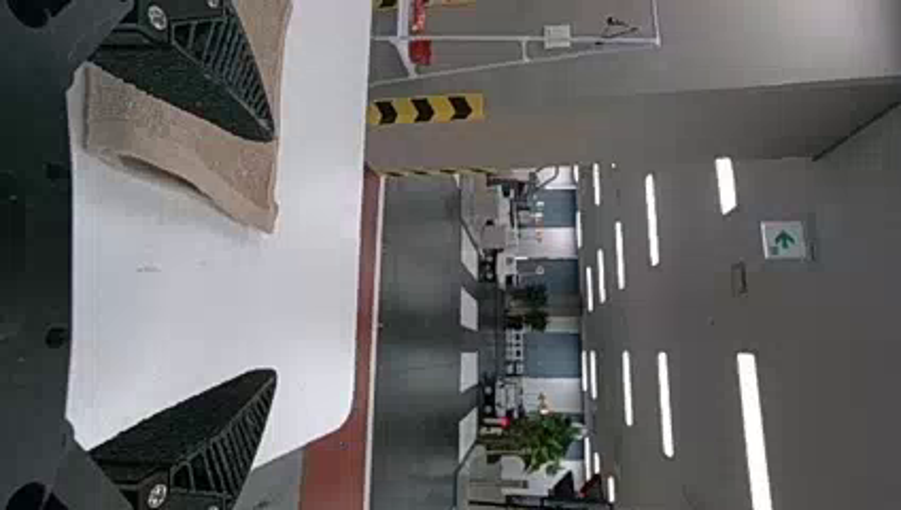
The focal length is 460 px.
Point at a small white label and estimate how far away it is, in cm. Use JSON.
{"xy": [783, 232], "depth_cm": 276.5}
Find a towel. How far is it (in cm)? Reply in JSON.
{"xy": [145, 132], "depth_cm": 22.7}
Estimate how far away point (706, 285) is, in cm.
449.6
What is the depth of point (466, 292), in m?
7.178
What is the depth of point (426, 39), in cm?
195.9
